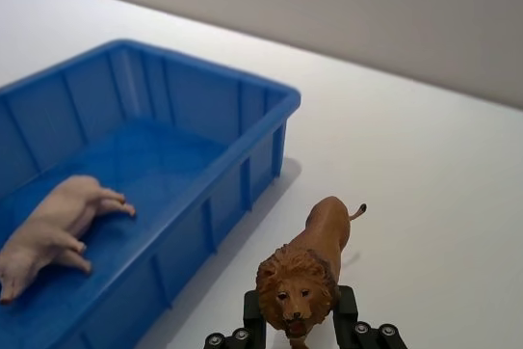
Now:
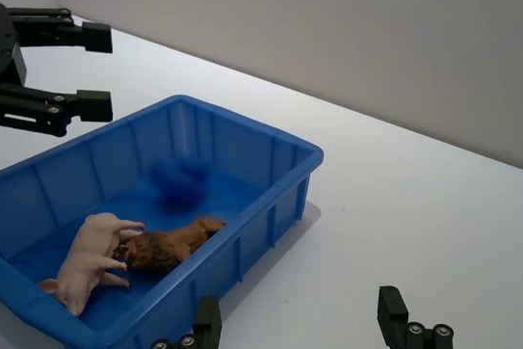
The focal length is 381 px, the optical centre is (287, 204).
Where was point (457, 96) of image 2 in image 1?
[440, 30]
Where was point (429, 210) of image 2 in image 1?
[421, 156]
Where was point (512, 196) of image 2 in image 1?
[507, 135]
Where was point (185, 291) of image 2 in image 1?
[145, 270]
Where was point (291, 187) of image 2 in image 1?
[265, 137]
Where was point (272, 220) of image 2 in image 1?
[246, 178]
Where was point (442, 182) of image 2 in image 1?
[431, 126]
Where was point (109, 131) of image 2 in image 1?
[34, 84]
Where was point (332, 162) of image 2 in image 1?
[309, 112]
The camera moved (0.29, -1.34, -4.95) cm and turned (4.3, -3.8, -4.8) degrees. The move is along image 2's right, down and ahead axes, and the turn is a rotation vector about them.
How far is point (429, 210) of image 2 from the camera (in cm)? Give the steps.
In image 1: (421, 156)
Lens distortion: small
With the camera's turn undone = (421, 156) rotated by (-4.3, 3.8, 4.8) degrees = (452, 197)
Parallax in x = 452 - 429 = 23 px
Pixels from centre = 452 - 287 = 165 px
Depth = (focal length · move right - pixels from centre · move ahead) / parallax = (381 · 0.29 - 165 · (-4.95)) / 23 = (110.49 - (-816.75)) / 23 = 927.24 / 23 = 40.3 cm
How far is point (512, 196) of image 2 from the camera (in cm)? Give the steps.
In image 1: (507, 135)
Lens distortion: small
With the camera's turn undone = (507, 135) rotated by (-4.3, 3.8, 4.8) degrees = (544, 182)
Parallax in x = 544 - 512 = 32 px
Pixels from centre = 544 - 287 = 257 px
Depth = (focal length · move right - pixels from centre · move ahead) / parallax = (381 · 0.29 - 257 · (-4.95)) / 32 = (110.49 - (-1272.15)) / 32 = 1382.64 / 32 = 43.2 cm
